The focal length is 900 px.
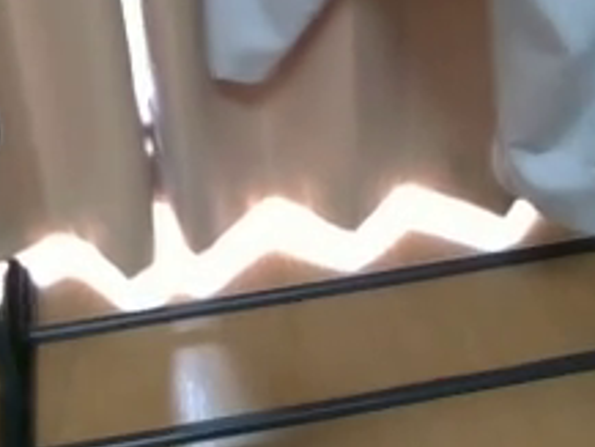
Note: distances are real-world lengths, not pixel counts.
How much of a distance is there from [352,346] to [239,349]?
0.407ft

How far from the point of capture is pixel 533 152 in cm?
77.8

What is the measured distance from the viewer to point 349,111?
3.223 feet

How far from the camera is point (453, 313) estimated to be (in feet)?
3.410

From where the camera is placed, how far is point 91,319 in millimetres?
1024

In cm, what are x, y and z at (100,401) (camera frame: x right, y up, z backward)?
(-21.2, -18.8, -95.9)

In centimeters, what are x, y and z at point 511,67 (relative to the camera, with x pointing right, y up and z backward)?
(16.7, 12.5, -71.3)

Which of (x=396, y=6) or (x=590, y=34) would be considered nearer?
(x=590, y=34)

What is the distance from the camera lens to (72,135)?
3.132ft

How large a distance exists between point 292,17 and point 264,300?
353mm

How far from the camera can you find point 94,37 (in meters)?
0.862

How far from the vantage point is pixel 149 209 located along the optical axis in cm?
100.7

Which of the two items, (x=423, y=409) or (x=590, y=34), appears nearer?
(x=590, y=34)

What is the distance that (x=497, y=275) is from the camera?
1079 millimetres

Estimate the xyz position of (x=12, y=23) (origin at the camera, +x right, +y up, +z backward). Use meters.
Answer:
(-0.277, 0.194, -0.842)

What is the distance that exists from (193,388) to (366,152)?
1.067ft

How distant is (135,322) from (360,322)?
255 millimetres

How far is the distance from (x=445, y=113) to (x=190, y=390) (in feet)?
1.361

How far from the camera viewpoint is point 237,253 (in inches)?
42.27

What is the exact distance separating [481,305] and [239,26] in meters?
0.432
